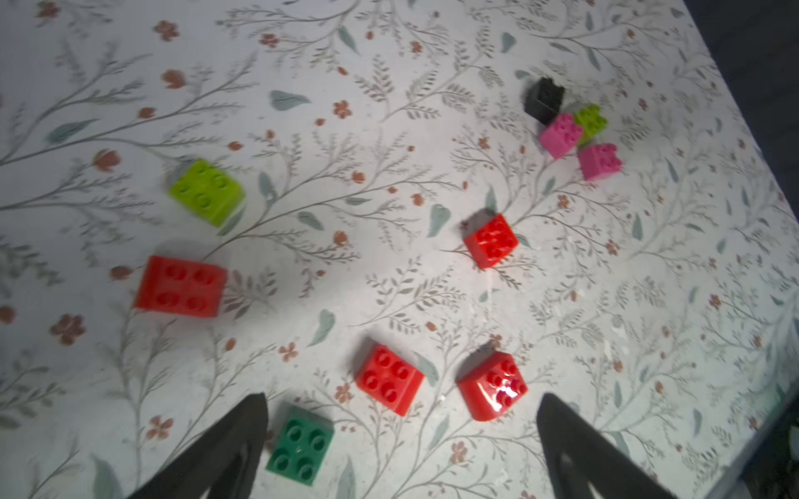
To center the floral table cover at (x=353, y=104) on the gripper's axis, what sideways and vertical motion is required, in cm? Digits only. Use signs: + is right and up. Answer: -4.0, 8.2
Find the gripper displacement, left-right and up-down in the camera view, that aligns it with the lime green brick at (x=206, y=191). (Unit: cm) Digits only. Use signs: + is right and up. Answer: -13.1, 3.5
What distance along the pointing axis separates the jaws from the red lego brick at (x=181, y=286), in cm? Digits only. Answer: 8.5
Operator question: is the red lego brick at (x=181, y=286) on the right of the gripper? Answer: No.
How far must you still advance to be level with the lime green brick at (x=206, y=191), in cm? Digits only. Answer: 12.4
